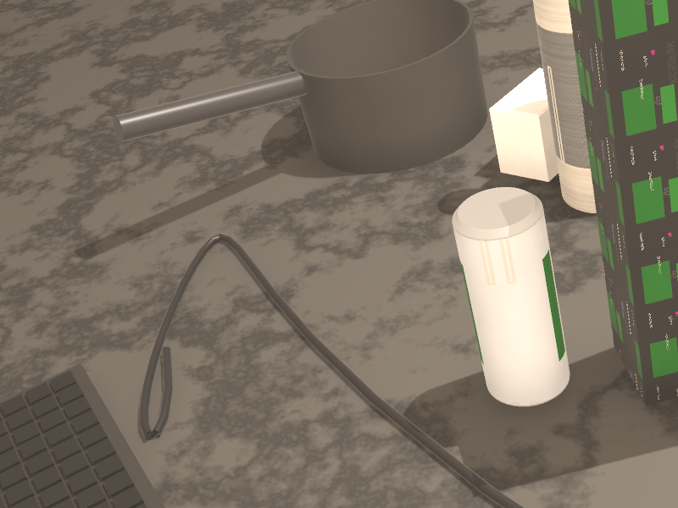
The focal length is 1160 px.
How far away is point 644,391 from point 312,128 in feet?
1.470

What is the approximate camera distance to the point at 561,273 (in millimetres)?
831

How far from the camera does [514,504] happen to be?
2.129ft

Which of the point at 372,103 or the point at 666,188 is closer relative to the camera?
the point at 666,188

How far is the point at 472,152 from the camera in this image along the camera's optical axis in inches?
39.66

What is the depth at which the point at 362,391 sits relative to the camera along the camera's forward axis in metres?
0.764

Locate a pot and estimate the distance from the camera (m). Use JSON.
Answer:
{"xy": [365, 107], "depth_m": 0.978}

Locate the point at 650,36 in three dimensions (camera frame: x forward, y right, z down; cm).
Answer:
(57.3, 15.4, -10.8)

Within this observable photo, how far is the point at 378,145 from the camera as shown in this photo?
99.8 centimetres

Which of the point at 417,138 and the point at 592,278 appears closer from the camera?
the point at 592,278

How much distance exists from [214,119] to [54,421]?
1.554 ft

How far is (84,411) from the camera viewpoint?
0.798 m

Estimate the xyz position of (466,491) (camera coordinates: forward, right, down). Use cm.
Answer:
(67.5, 7.4, 13.9)

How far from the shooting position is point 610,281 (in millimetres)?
707

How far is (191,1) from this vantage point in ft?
4.979

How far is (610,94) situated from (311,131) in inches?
19.22

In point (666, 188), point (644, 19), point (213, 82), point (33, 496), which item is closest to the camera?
point (644, 19)

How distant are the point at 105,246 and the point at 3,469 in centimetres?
29.6
